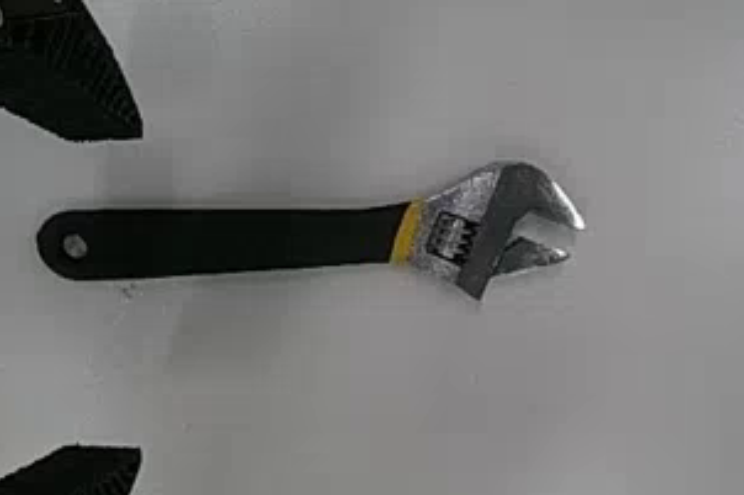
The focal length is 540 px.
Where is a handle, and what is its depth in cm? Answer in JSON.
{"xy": [102, 245], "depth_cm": 19.2}
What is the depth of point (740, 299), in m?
0.209
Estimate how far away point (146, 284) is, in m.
0.202
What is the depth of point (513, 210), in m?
0.186
